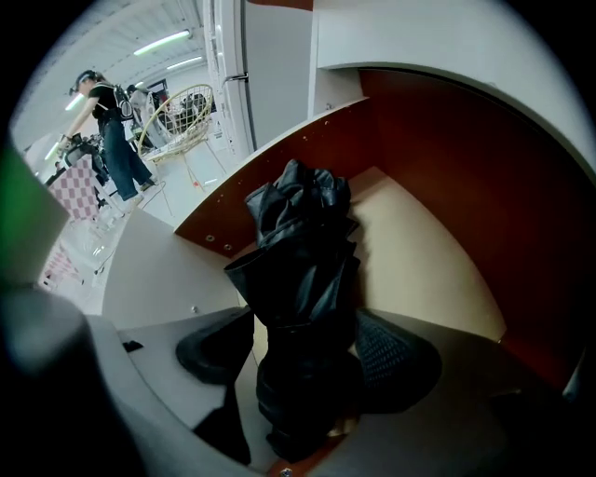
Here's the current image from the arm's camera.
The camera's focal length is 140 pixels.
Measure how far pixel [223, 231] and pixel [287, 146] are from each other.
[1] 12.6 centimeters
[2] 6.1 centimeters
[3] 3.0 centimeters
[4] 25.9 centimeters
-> 1
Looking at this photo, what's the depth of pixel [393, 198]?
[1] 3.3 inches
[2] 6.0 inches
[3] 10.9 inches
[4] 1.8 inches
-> 2
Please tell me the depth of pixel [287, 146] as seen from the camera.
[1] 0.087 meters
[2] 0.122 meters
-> 2
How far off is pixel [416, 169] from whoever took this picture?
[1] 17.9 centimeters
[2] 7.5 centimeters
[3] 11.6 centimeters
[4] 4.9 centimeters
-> 3
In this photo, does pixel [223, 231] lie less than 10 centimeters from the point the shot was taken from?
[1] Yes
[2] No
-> 2
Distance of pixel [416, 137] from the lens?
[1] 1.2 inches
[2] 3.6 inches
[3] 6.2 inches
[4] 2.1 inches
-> 2
